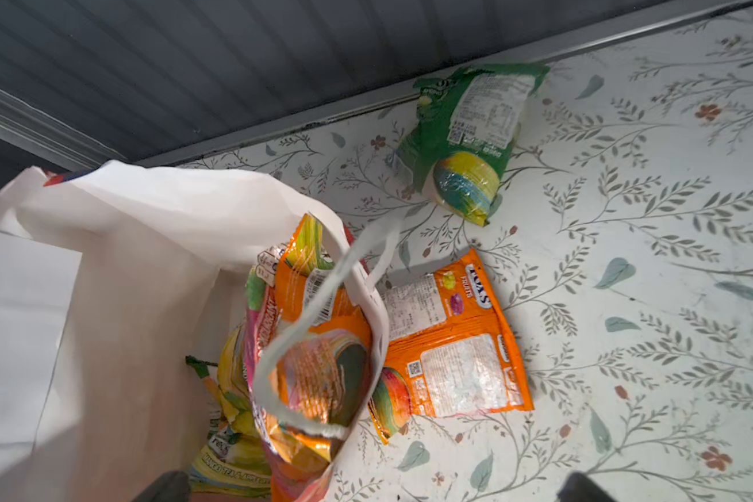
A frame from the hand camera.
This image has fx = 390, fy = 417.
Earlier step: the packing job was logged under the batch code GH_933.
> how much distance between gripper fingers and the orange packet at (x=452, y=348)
Around 23.9 cm to the orange packet at (x=452, y=348).
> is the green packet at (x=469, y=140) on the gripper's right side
yep
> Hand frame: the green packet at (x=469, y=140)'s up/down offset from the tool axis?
Shift 3.4 cm up to line up.
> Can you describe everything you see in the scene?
A white bag with a pale handle stands open on the left, with several colourful packets inside it. A green packet and an orange packet lie outside the bag on a white surface printed with leaves and small flowers. Behind them is a dark grey panel with vertical lines.
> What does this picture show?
It shows an open white bag of colourful packets, with more packets lying beside it on a floral-patterned surface.
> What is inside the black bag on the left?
The bag is white; it holds colourful packets.
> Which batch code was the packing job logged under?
GH_933
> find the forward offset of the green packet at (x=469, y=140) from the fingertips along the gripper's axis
The green packet at (x=469, y=140): 30.2 cm.
